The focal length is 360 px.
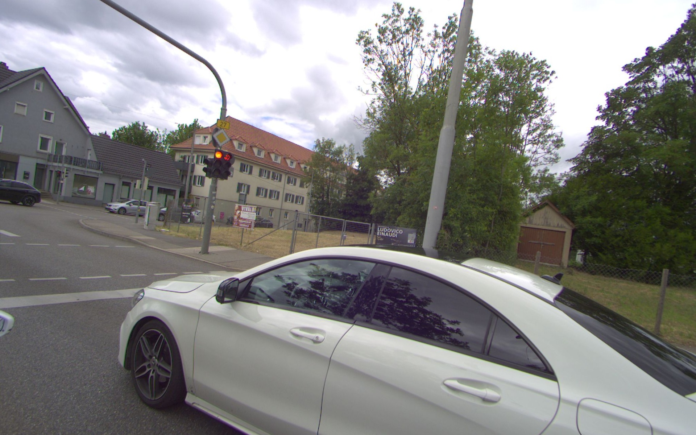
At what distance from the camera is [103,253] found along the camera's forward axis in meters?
9.27

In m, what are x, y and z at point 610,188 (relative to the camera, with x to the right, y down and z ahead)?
(14.91, -2.13, 20.45)

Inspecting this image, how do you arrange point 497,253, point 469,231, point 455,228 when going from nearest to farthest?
point 455,228
point 469,231
point 497,253

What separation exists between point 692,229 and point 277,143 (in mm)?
55299

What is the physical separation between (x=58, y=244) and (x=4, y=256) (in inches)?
109

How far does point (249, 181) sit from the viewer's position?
175 ft

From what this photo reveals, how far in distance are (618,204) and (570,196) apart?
7.94 feet

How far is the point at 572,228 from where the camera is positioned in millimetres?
21054

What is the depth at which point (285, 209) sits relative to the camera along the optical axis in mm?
61464

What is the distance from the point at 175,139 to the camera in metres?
59.6

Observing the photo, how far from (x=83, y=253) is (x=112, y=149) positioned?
1461 inches

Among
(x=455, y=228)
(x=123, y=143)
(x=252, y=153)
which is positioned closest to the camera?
(x=455, y=228)

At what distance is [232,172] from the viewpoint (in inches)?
468

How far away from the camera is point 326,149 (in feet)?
143

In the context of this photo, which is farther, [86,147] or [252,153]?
[252,153]

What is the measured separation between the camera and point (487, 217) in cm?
1089

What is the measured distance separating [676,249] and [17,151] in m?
51.7

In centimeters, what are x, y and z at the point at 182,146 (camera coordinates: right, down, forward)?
(-2411, -1118, 5159)

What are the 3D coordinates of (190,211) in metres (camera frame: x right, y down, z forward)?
(-7.06, -0.66, 15.84)

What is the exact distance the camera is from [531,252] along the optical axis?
22.0 meters

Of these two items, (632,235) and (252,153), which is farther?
(252,153)

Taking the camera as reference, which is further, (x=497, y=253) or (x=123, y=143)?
(x=123, y=143)

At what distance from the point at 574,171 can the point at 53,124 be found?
46.7 m
